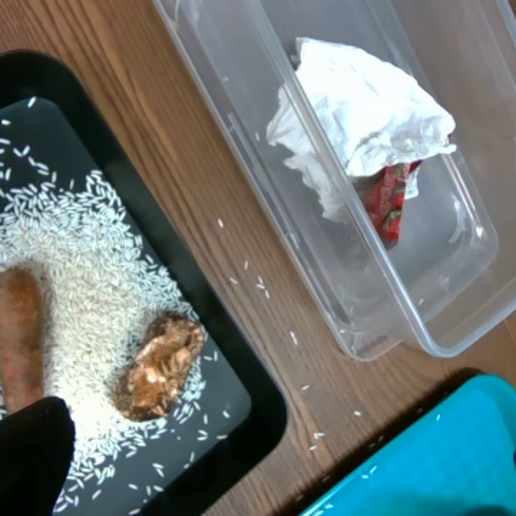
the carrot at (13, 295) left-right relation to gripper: Left
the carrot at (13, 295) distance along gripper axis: 140 mm
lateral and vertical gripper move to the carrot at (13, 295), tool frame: Left by 149 mm, then down by 53 mm
